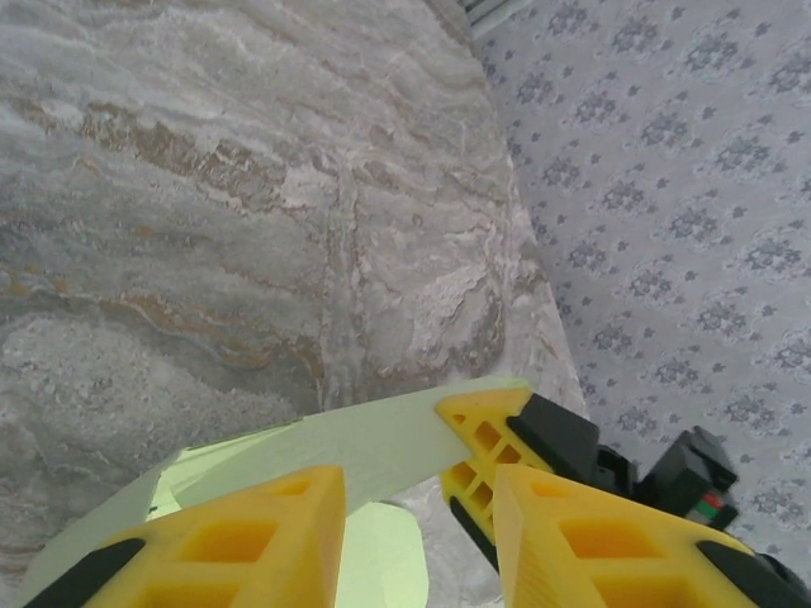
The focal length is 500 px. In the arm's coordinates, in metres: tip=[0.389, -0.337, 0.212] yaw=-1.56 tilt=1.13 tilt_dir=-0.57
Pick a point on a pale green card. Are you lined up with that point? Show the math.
Pale green card: at (368, 443)
Going straight down, the gripper lands at: (81, 505)
Error right in the picture: about 0.045 m
Error up in the picture: about 0.020 m
Picture right, in the arm's axes = (cos(yaw), sin(yaw)) = (cos(-1.56), sin(-1.56)) = (0.011, -1.000)
Picture up, in the arm's axes = (-sin(yaw), cos(yaw)) = (1.000, 0.011)
Move = error right * picture right + error up * picture up = 0.045 * (0.011, -1.000) + 0.020 * (1.000, 0.011) = (0.020, -0.045) m
Goal = tip + move = (0.389, -0.337) + (0.020, -0.045) = (0.409, -0.382) m
Length of the move = sqrt(0.020^2 + (-0.045)^2) = 0.049 m
Lined up (within 0.02 m)? 0.049 >= 0.02, so no
